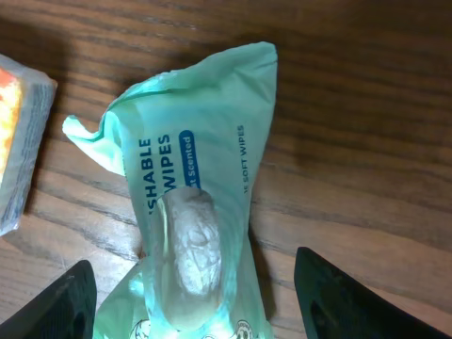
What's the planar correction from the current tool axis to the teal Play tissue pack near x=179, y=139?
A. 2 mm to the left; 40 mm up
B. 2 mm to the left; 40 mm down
A
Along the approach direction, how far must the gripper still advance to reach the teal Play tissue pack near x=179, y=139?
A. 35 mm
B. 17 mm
B
